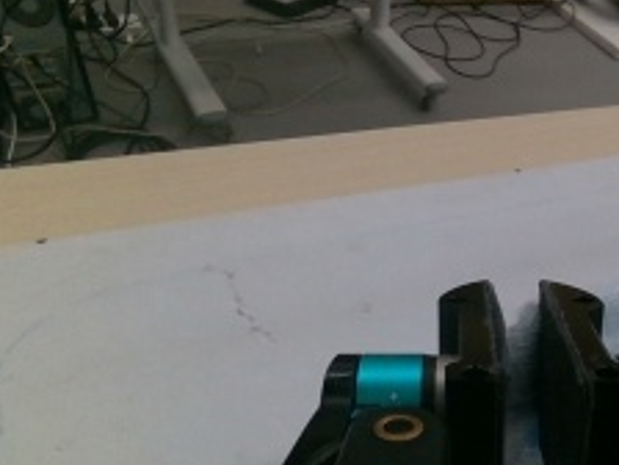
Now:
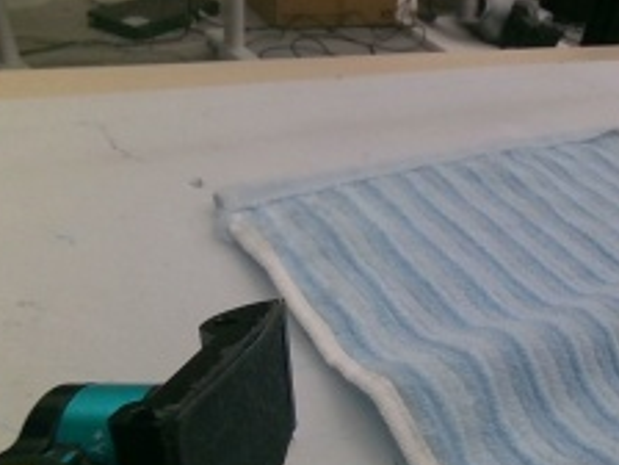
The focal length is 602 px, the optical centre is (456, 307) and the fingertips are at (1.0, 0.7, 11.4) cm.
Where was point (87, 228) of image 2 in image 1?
out of view
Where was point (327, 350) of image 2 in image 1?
out of view
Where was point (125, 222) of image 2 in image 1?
[243, 462]
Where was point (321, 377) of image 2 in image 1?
out of view
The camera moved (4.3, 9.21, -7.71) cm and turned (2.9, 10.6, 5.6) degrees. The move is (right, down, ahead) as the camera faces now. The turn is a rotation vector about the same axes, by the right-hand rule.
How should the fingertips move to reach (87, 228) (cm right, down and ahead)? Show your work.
Match in image 1: out of view, so can't triangulate
Depth ≈ 22.2 cm
Right of the camera ≈ -13.8 cm
Down from the camera ≈ -2.9 cm
From the fingertips = (right, down, depth) − fingertips = (-13.8, -2.9, 22.2) − (1.0, 0.7, 11.4) = (-14.8, -3.6, 10.8) cm
Would closing now pinch that exact spot? no
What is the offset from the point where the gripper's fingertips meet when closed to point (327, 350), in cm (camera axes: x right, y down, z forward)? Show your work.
Match in image 1: out of view, so can't triangulate
Depth ≈ 20.0 cm
Right of the camera = (x − centre x) × depth ÷ focal length = (327 − 456) × 20.0 ÷ 602 = -4.3 cm
Down from the camera = (y − centre y) × depth ÷ focal length = (350 − 307) × 20.0 ÷ 602 = 1.4 cm
From the fingertips = (right, down, depth) − fingertips = (-4.3, 1.4, 20.0) − (1.0, 0.7, 11.4) = (-5.3, 0.7, 8.6) cm
Would closing now pinch that exact spot? no
